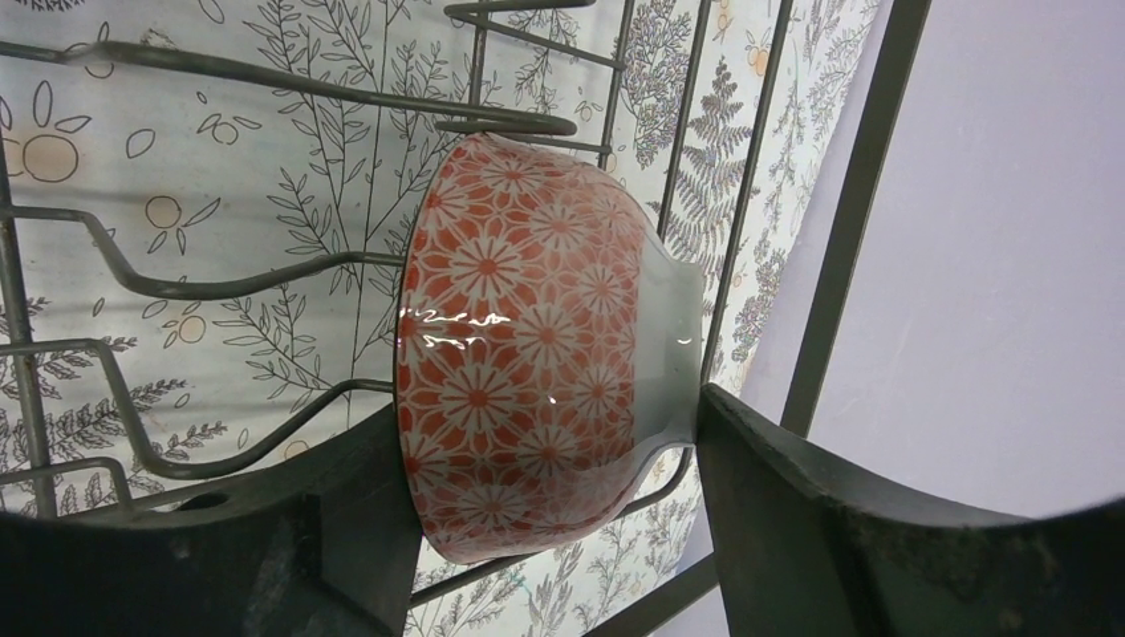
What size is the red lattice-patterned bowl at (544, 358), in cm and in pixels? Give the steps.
True span ≈ 8.6 cm
Edge pixels: (535, 552), (561, 154)
Span in the image = sqrt((561 - 535)^2 + (552 - 154)^2) = 399 px
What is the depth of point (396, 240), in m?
0.198
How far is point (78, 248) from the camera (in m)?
0.142
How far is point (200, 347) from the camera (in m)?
0.167
